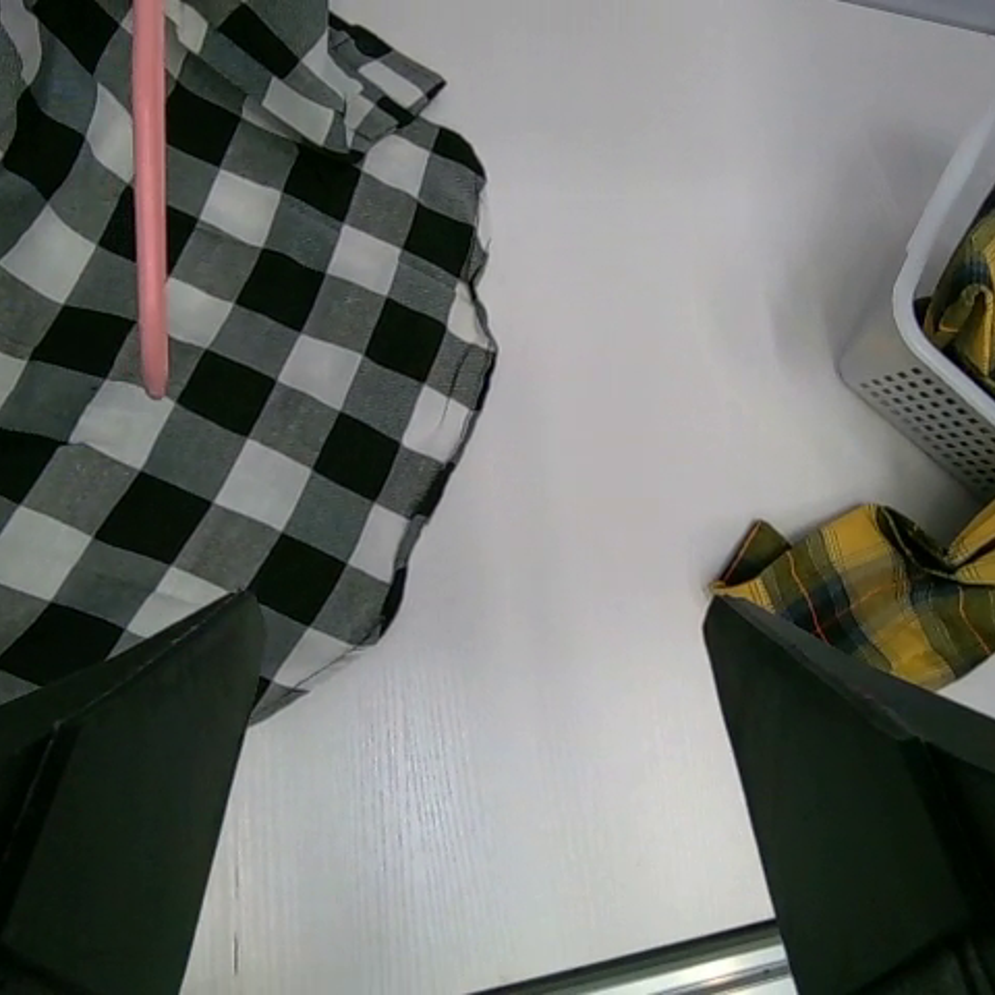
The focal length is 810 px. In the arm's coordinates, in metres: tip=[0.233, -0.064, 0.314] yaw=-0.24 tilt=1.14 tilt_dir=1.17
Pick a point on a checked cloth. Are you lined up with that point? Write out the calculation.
Checked cloth: pixel (34, 517)
Where the gripper would land if lowered vertically: (303, 671)
Gap right in the image ≈ -0.135 m
Gap up in the image ≈ 0.069 m
Image right, in the arm's axes = (cos(yaw), sin(yaw)) = (cos(-0.24), sin(-0.24)) = (0.971, -0.238)
Image up, in the arm's axes = (-sin(yaw), cos(yaw)) = (0.238, 0.971)
Move = gap right * image right + gap up * image up = -0.135 * (0.971, -0.238) + 0.069 * (0.238, 0.971) = (-0.115, 0.099) m
Goal = tip + move = (0.233, -0.064) + (-0.115, 0.099) = (0.118, 0.035) m
Length of the move = sqrt((-0.115)^2 + 0.099^2) = 0.152 m
Lined up (within 0.02 m)? 0.152 >= 0.02, so no
